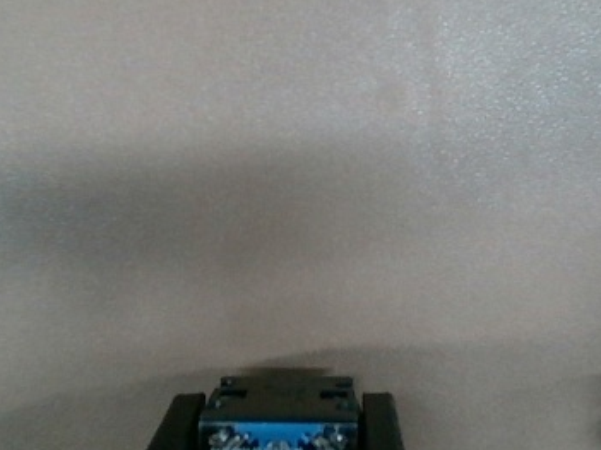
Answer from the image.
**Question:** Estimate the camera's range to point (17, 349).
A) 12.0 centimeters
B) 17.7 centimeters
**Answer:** B

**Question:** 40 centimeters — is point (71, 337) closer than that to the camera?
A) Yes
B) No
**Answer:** A

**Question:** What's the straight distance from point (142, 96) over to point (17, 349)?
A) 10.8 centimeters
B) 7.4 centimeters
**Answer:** B

